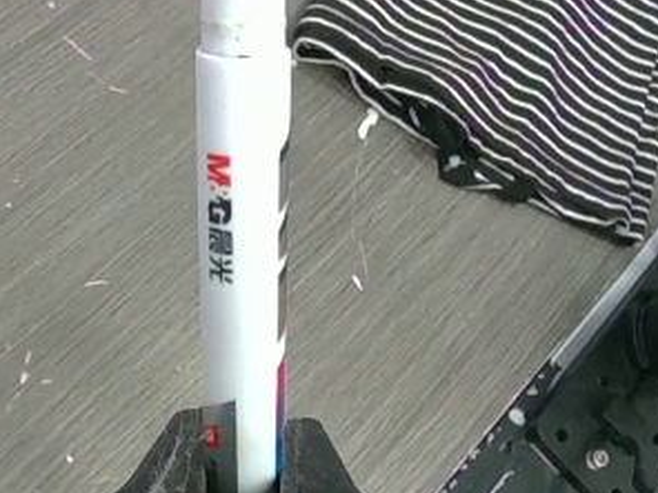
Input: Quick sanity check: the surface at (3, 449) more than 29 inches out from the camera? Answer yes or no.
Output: No
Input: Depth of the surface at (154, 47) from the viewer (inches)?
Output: ~16.6 inches
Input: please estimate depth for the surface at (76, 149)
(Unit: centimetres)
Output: ~38.9 centimetres
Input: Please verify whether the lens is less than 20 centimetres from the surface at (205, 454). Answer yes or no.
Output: Yes
